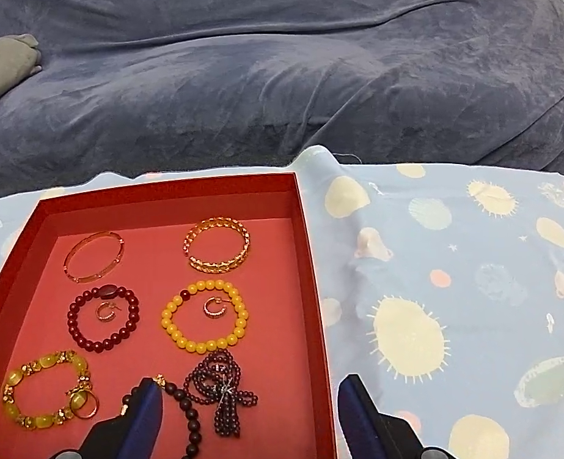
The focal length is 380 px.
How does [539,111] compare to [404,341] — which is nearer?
[404,341]

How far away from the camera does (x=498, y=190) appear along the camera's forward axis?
0.402 meters

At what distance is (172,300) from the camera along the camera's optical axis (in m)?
0.280

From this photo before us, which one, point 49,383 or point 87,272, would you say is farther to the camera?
point 87,272

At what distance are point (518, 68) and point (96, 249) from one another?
44.68 inches

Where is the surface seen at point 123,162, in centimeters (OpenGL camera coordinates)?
(-36.4, 16.6, -82.4)

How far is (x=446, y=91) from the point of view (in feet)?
2.649

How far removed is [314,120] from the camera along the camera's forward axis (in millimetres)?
814

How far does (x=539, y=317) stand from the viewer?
0.266m

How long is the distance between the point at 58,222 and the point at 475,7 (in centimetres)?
129.0

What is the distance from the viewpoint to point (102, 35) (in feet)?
3.441

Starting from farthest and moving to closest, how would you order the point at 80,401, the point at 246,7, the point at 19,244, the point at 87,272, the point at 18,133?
the point at 246,7, the point at 18,133, the point at 87,272, the point at 19,244, the point at 80,401

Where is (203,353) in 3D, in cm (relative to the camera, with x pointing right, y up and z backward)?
(-5.3, -8.3, -24.4)

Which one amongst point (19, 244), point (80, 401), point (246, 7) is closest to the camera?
point (80, 401)

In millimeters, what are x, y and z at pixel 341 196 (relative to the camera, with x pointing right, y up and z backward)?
(54, 31, -346)

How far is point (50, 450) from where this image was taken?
0.596 ft

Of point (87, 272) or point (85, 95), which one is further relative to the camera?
point (85, 95)

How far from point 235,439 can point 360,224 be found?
0.642ft

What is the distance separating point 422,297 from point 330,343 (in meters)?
0.089

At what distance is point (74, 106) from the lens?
78.3cm

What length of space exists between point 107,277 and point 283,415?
0.617ft

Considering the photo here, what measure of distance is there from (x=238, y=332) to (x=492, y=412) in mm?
189

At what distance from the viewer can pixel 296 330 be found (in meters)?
0.259
